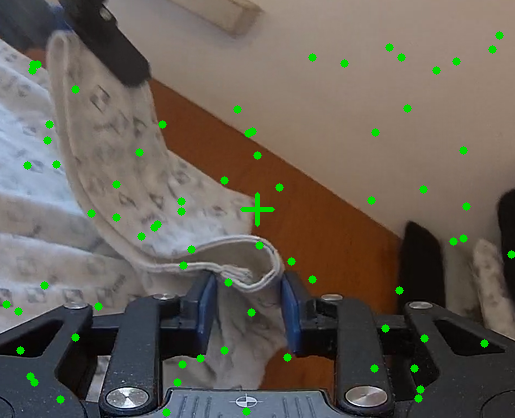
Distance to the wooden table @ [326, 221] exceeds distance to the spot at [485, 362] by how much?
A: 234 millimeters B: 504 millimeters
A
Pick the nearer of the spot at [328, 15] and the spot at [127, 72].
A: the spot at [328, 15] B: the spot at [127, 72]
B
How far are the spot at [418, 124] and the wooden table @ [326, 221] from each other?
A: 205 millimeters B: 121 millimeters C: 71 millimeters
B
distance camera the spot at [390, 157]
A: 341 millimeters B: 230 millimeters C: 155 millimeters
A
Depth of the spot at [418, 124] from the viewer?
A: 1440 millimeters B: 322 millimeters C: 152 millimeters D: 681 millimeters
B
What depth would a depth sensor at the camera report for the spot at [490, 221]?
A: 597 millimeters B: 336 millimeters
B
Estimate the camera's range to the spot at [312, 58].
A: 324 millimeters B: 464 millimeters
A
